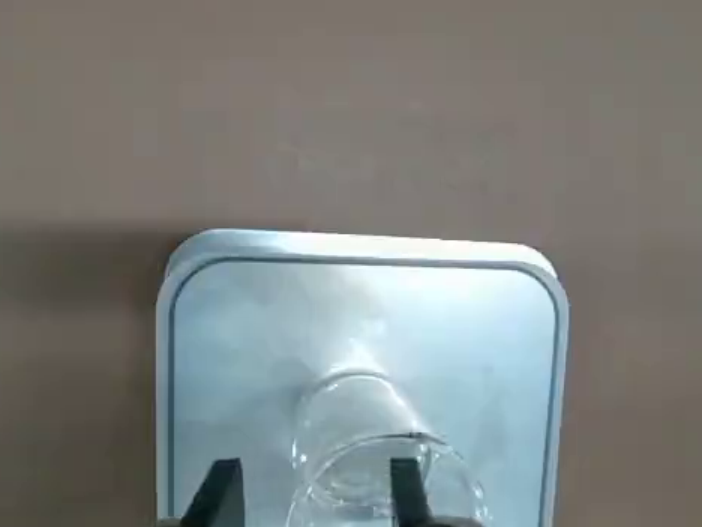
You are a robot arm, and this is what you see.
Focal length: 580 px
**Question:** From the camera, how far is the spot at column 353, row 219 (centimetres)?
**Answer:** roughly 22.7 centimetres

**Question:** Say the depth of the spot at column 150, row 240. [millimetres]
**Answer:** roughly 218 millimetres

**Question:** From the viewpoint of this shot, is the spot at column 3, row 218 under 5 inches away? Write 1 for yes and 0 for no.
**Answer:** 0

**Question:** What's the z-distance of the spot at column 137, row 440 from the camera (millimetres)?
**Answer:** roughly 224 millimetres

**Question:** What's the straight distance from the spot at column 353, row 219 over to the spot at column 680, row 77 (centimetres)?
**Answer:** roughly 14.8 centimetres

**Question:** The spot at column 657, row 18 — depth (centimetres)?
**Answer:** roughly 23.6 centimetres

